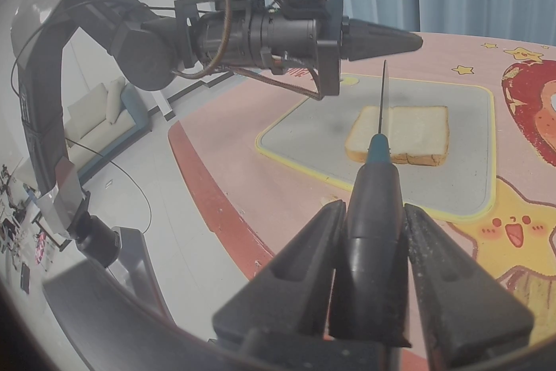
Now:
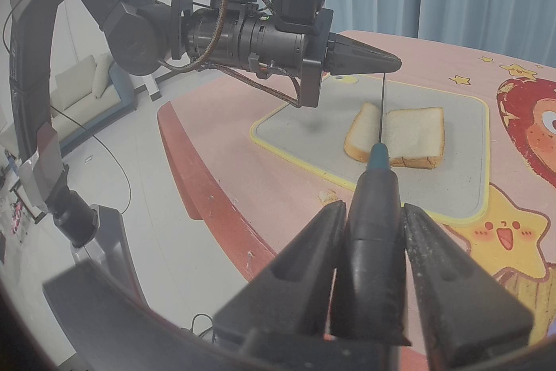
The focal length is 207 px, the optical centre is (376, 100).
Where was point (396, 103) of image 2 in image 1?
[398, 99]
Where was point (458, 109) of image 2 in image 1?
[462, 100]
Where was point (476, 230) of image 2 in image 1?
[483, 227]
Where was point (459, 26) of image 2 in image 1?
[460, 15]
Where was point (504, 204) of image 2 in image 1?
[513, 198]
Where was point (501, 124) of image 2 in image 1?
[507, 112]
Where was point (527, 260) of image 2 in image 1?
[538, 257]
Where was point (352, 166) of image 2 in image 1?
[354, 168]
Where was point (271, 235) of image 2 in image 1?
[276, 243]
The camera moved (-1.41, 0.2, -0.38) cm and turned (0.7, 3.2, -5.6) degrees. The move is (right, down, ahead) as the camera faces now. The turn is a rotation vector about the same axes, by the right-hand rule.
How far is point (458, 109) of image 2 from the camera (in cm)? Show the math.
Match in image 1: (462, 100)
Lens distortion: small
With the camera's turn undone = (462, 100) rotated by (-0.7, -3.2, 5.6) degrees = (448, 110)
Shift in x = 448 − 458 = -10 px
Pixels from centre = 448 − 376 = 72 px
Depth = (focal length × move right − pixels from centre × move ahead) ÷ shift = (207 × (-1.41) − 72 × (-0.38)) ÷ (-10) = (-291.87 − (-27.36)) ÷ (-10) = -264.51 ÷ (-10) = 26.5 cm
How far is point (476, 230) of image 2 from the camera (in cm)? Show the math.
Match in image 1: (483, 227)
Lens distortion: too large to triangulate
Depth ≈ 12.5 cm
